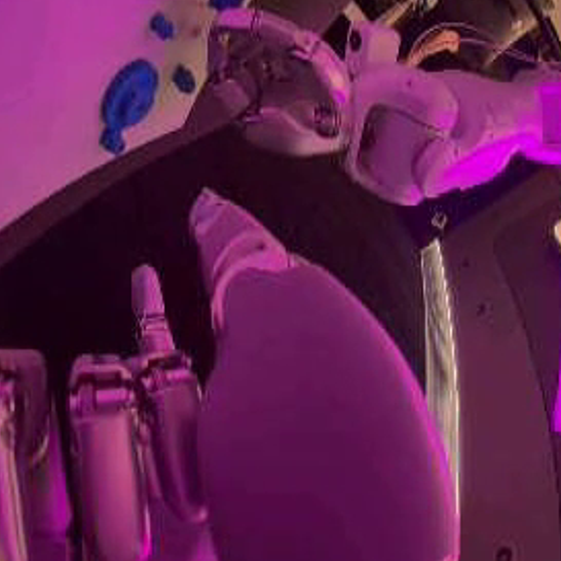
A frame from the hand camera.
farther from lens, point (17, 116) or point (60, 130)	Point (60, 130)
point (89, 48) camera depth	141 mm
point (60, 130) / point (436, 229) distance	2873 mm
point (428, 241) depth	2547 mm
point (436, 229) depth from viewpoint	2487 mm
3D distance between point (17, 116) and point (99, 124)	97 mm
point (99, 124) distance to camera	210 mm
estimated depth of point (109, 132)	223 mm
